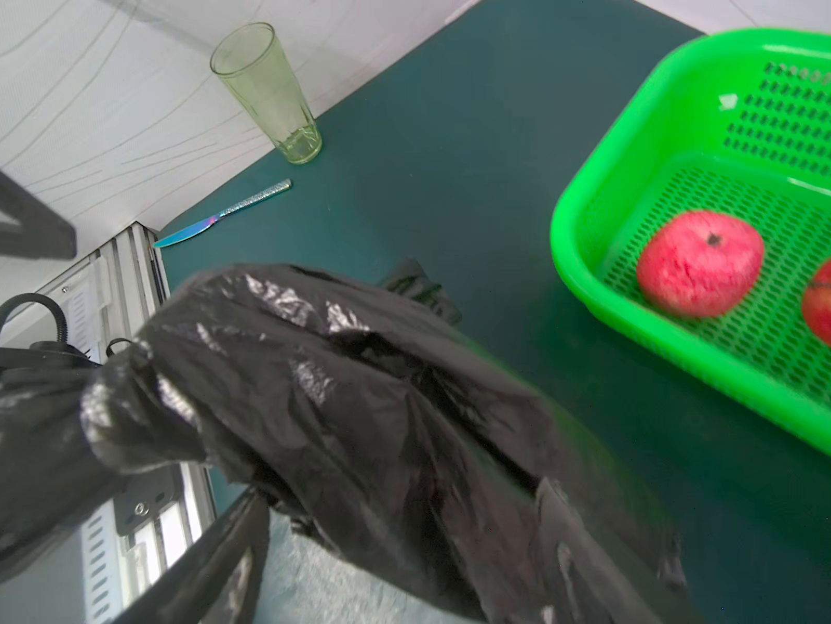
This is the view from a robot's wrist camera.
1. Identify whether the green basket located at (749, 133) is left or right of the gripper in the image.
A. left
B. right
B.
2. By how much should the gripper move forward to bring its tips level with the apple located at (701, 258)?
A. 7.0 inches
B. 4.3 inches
A.
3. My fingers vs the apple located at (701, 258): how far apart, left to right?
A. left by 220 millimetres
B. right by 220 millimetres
B.
